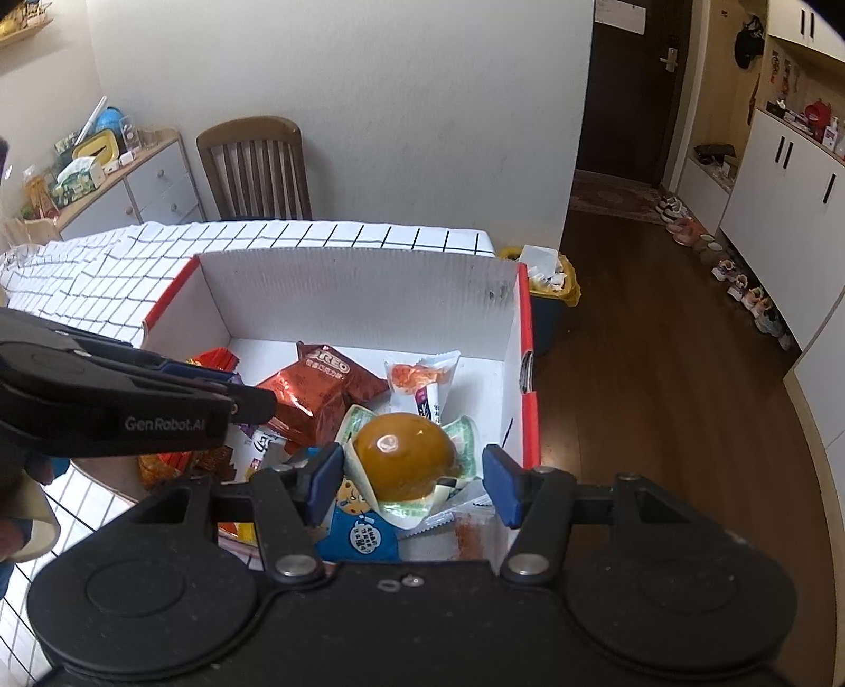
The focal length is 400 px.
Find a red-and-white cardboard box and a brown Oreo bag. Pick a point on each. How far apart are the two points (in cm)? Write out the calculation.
Red-and-white cardboard box: pixel (359, 286), depth ≈ 30.0 cm
Brown Oreo bag: pixel (317, 389), depth ≈ 25.9 cm
Difference in the image plane ≈ 8.0 cm
Depth difference = 30.0 - 25.9 = 4.1 cm
Distance = √(difference in the image plane² + depth difference²) = √(8.0² + 4.1²) = 9.0 cm
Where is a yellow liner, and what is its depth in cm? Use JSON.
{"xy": [570, 290], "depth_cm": 107.8}
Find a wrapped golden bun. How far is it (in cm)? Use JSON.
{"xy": [404, 455], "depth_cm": 12.9}
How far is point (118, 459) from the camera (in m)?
0.21
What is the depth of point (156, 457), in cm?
23.0
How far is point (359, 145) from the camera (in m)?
1.01
